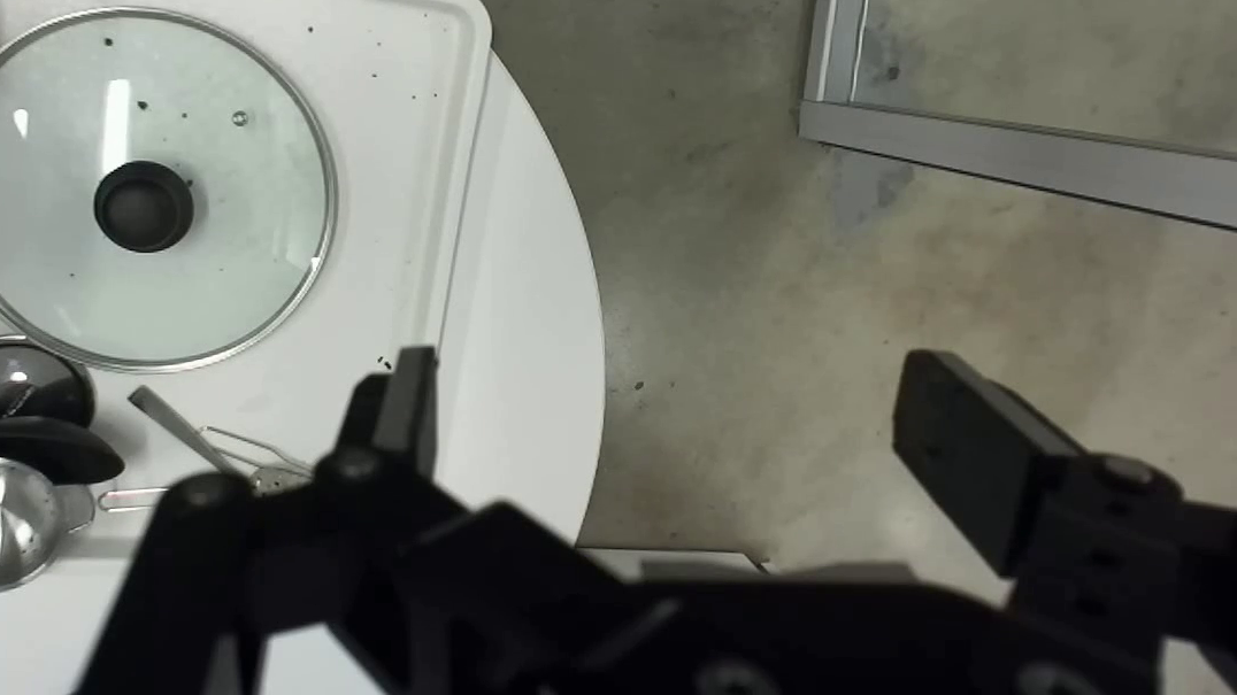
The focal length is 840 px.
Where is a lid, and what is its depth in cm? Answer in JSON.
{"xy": [138, 168], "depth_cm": 50.8}
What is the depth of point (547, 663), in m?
0.079
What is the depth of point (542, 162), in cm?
60.6
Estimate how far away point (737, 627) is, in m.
0.089
